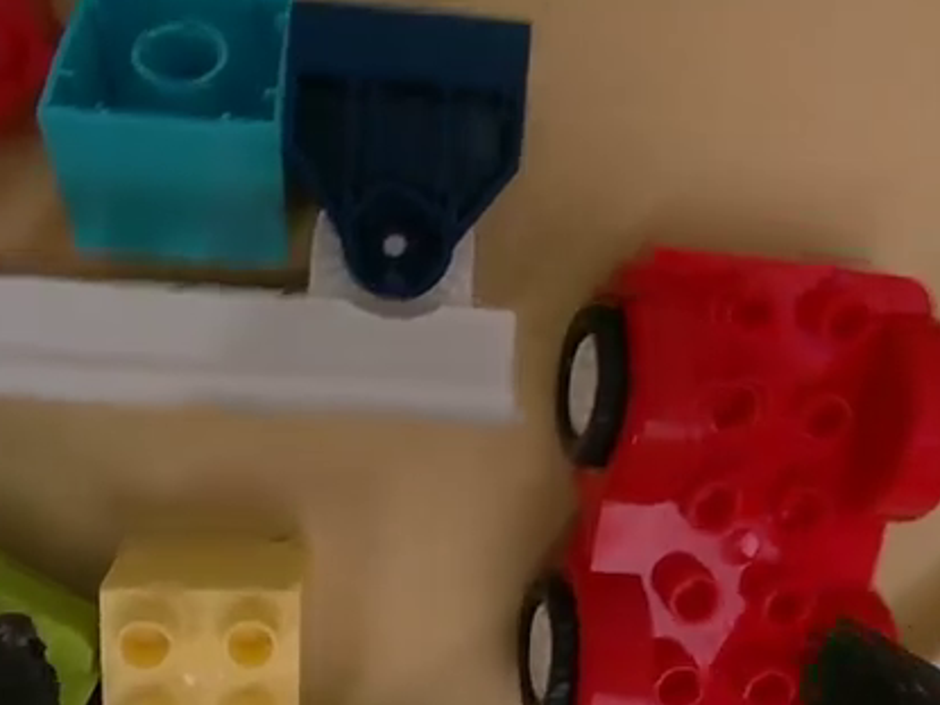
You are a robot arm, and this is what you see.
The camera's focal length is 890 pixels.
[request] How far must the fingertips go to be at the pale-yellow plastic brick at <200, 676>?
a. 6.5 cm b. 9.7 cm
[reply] a
